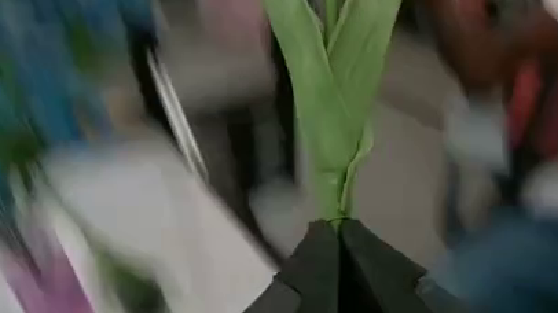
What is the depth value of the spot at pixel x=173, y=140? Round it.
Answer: 0.60 m.
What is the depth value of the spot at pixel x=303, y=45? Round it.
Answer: 0.11 m.
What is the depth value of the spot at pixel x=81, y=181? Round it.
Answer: 0.53 m.
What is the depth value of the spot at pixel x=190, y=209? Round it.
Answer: 0.47 m.
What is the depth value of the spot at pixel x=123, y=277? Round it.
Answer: 0.39 m.
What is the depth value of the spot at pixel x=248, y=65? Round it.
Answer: 0.76 m.
